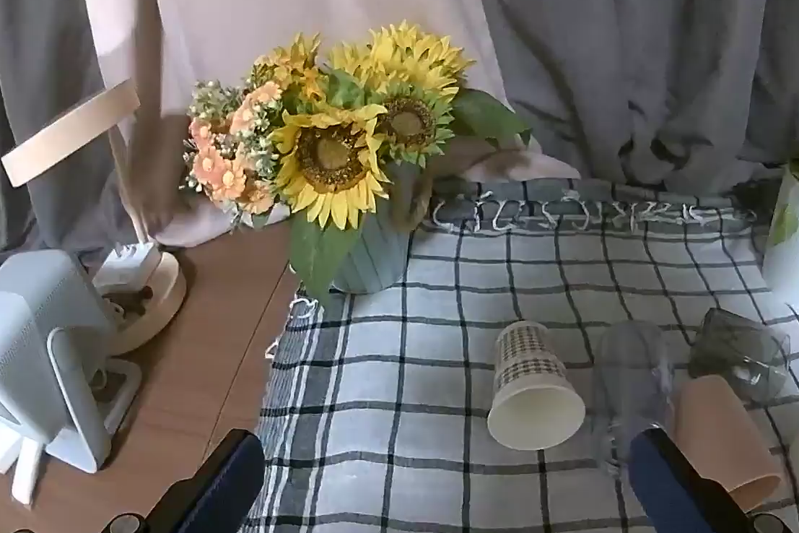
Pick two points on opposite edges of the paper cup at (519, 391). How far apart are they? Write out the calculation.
Real span ≈ 6.1 cm
Endpoints: (491, 406), (565, 368)
Apparent span = √((565 - 491)² + (406 - 368)²) = 83 px
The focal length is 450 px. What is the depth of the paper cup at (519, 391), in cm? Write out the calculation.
Distance from the camera = focal length × real span / apparent span = 450 × 6.1 / 83 = 33.1 cm
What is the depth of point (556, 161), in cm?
59.3
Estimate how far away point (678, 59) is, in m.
0.42
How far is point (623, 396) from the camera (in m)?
0.31
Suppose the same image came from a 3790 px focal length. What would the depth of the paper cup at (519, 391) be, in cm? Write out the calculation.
Distance from the camera = focal length × real span / apparent span = 3790 × 6.1 / 83 = 278.5 cm
